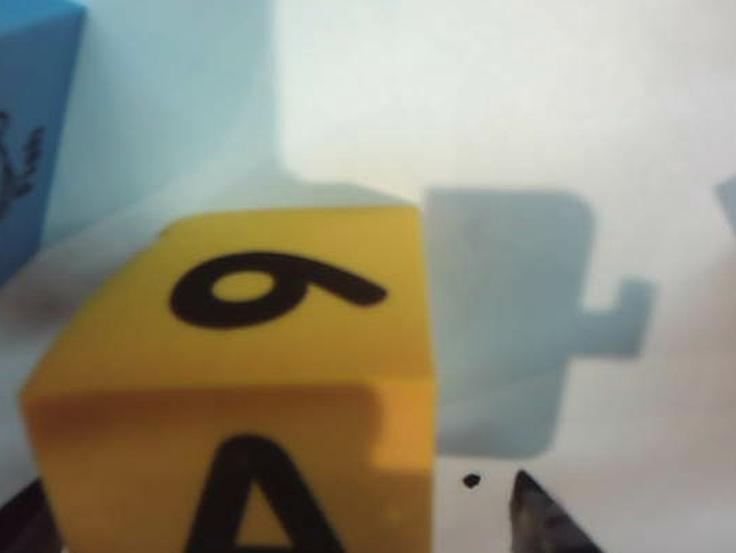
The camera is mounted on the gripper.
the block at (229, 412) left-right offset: left: 0.5 cm
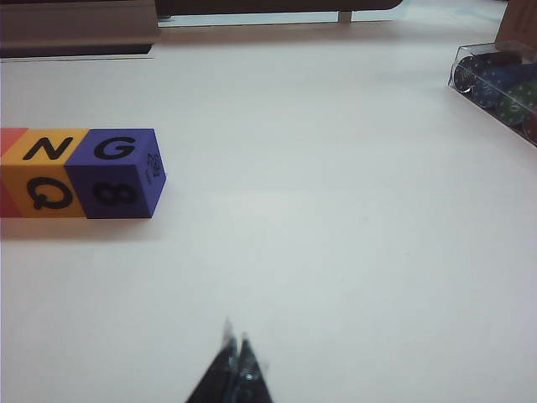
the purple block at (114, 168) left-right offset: left: 10.6 cm
